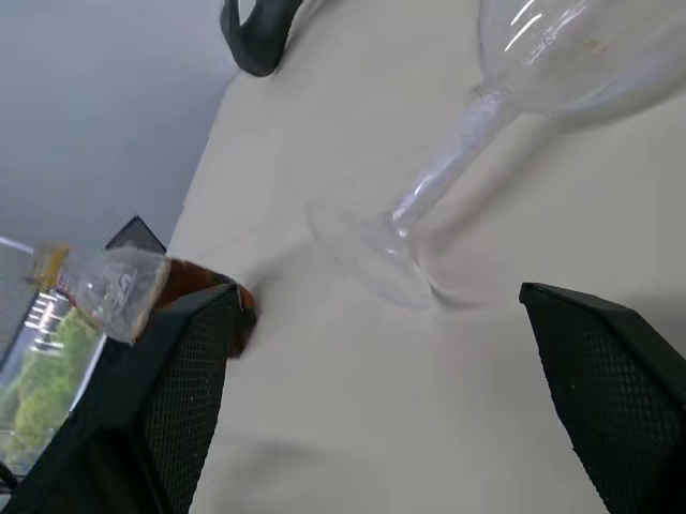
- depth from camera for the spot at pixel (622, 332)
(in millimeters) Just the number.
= 69
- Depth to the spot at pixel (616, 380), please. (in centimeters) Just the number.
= 6.8
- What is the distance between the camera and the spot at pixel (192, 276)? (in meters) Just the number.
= 0.313
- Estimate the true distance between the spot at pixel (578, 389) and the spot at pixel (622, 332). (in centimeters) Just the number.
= 1.6
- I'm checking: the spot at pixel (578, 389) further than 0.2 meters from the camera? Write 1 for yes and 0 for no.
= 0
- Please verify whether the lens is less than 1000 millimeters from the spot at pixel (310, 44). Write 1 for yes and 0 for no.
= 1
